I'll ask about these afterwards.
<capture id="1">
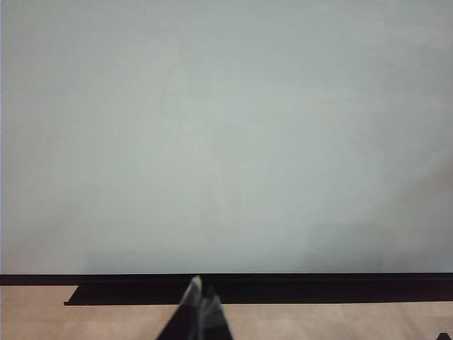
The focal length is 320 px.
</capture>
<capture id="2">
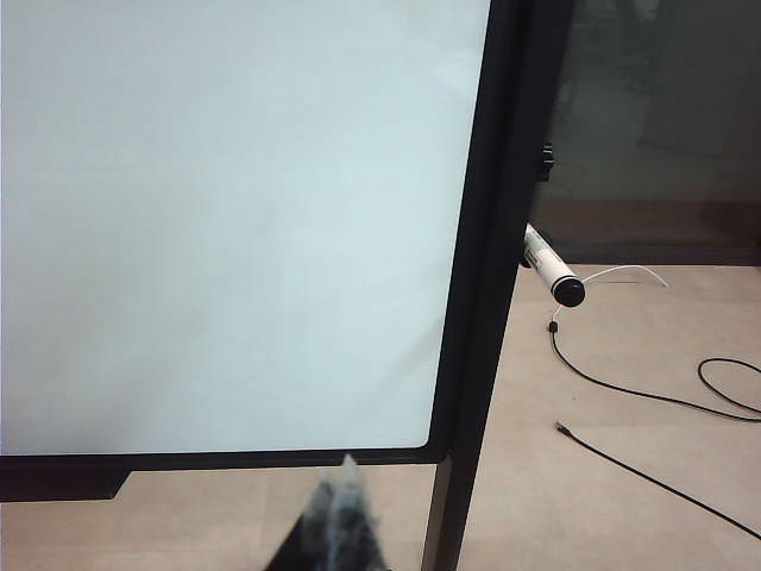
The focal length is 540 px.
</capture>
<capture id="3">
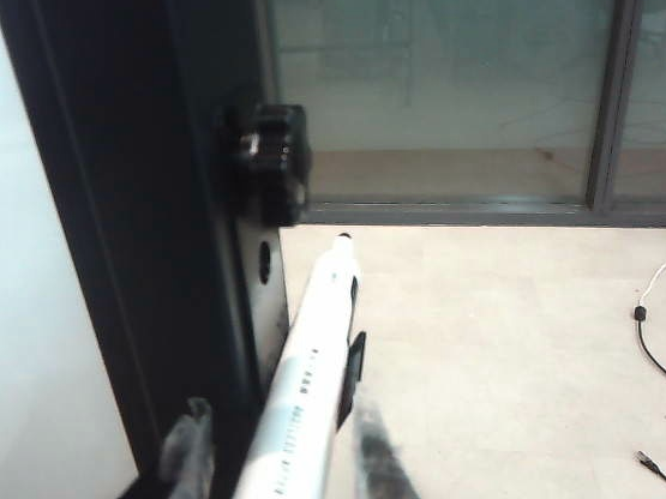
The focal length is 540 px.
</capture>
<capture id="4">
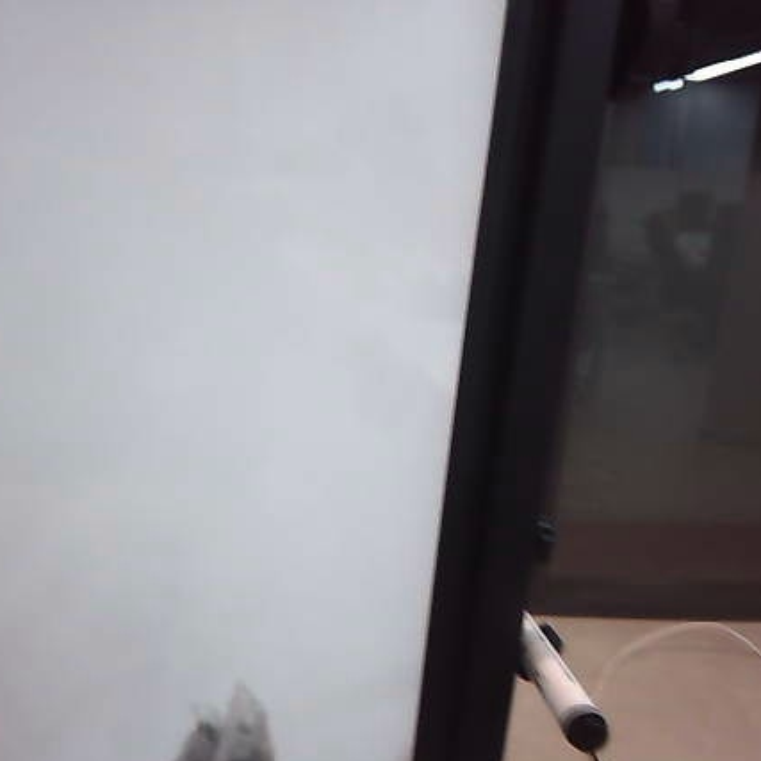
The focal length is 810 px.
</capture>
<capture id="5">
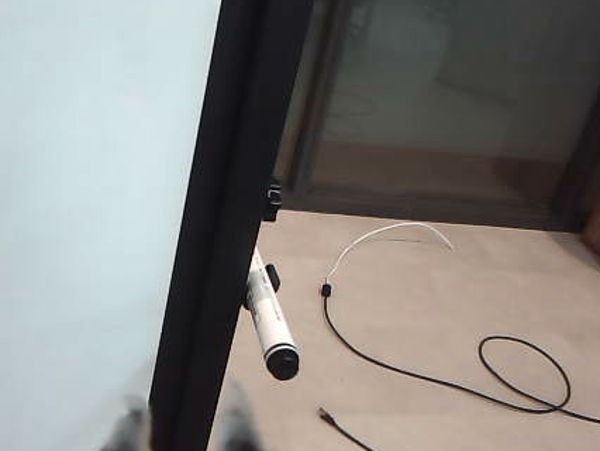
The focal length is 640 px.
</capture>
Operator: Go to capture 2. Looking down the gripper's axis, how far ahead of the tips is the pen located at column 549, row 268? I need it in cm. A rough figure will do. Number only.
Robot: 18
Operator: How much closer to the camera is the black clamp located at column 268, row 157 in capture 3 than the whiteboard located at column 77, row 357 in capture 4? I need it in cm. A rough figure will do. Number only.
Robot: 22
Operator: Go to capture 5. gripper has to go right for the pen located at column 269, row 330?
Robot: yes
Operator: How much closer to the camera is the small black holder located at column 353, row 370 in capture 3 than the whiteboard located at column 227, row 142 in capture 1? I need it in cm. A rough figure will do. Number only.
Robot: 22
